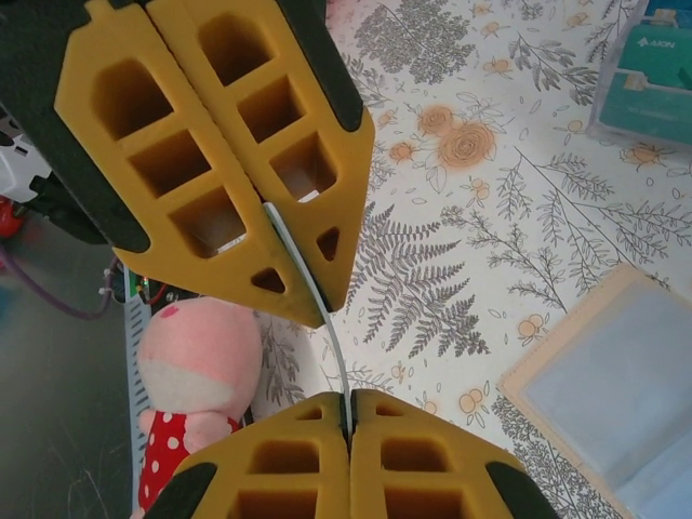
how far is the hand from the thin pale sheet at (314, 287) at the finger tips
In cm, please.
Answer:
About 3.3 centimetres from the thin pale sheet at (314, 287).
